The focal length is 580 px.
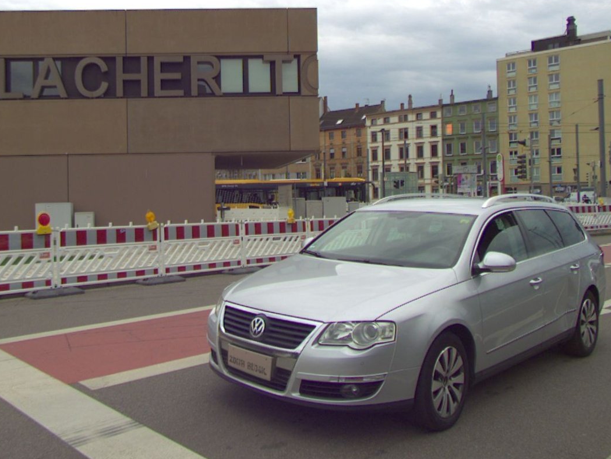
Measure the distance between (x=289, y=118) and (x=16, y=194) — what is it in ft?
30.7

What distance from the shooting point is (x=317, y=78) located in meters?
19.4

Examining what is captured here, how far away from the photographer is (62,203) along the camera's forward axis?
17.4 meters

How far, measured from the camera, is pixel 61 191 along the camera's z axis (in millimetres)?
17868

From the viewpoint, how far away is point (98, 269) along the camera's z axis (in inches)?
448

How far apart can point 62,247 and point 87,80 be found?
10.6 m

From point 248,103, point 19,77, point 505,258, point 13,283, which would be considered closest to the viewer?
point 505,258

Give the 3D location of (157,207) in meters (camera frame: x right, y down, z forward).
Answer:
(-4.84, -0.65, 18.52)

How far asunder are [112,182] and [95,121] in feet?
6.57

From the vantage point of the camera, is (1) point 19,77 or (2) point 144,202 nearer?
(2) point 144,202

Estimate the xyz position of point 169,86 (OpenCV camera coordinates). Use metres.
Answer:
(-4.53, -4.60, 18.64)

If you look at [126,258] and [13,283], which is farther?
[126,258]

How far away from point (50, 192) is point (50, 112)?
8.35 feet

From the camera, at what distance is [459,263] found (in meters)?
4.53

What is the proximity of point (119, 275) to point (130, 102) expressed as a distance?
32.2 feet

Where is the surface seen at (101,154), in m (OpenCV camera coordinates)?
(-6.66, -2.34, 18.09)

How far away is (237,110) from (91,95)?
16.0 ft

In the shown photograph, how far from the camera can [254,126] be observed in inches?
750

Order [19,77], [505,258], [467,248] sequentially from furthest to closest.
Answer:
[19,77] → [505,258] → [467,248]

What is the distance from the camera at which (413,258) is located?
6.06 meters

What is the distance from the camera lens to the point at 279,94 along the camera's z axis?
19210 mm

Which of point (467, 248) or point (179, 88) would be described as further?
point (179, 88)

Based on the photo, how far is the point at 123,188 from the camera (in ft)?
59.9
